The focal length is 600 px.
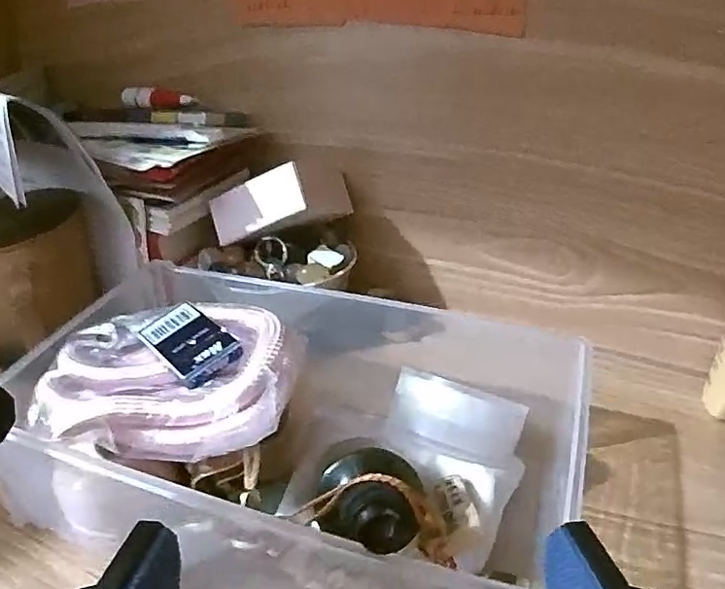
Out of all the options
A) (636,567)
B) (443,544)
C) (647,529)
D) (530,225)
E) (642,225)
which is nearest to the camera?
(443,544)

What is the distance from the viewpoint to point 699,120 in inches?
12.57

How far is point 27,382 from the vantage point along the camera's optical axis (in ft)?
0.835

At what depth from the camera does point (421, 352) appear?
0.315m

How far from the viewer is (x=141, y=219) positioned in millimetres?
378

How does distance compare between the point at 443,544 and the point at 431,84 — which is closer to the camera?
the point at 443,544

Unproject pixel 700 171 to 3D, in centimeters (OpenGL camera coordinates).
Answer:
(21.1, 8.4, -33.2)

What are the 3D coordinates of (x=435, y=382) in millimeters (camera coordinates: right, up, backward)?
(32, -38, -258)

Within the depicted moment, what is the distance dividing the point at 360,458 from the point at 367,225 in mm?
259

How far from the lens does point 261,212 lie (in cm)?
38.3

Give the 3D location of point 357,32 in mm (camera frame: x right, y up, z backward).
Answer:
(-3, 180, -384)

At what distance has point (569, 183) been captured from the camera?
37.2 cm

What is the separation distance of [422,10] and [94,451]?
1.053 feet

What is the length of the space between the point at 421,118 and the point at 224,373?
9.62 inches

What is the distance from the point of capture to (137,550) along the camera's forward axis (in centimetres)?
9.1

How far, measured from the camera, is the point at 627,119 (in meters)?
0.339

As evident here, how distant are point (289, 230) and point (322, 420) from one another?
141mm

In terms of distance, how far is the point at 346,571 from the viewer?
177 mm

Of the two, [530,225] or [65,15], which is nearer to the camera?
[530,225]

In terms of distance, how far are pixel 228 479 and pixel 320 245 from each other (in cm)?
21.0

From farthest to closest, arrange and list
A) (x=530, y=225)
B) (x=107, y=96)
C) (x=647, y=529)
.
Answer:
(x=107, y=96) → (x=530, y=225) → (x=647, y=529)

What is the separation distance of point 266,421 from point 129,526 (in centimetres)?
7.6

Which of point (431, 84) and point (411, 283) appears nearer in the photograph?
point (431, 84)
